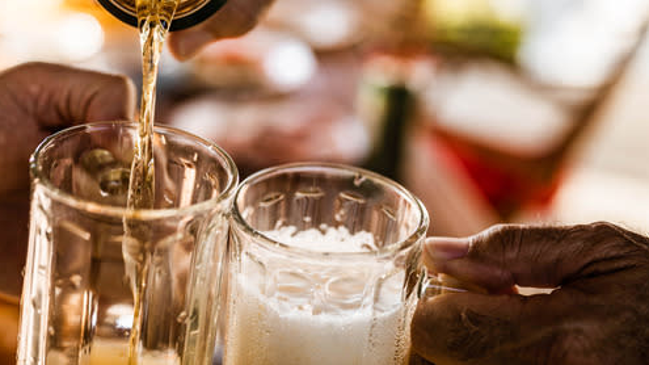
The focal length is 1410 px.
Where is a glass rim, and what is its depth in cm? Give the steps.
Pixel: (123, 209)
Edge pixels: (29, 167), (236, 177)
Apparent size = sqrt((236 - 29)^2 + (177 - 167)^2) = 207 px
True size ≈ 8.2 cm
Depth = focal length * true size / apparent size = 1410 * 8.2 / 207 = 55.9 cm
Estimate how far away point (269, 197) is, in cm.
61.6
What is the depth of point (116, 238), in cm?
55.3
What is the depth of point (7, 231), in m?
0.785
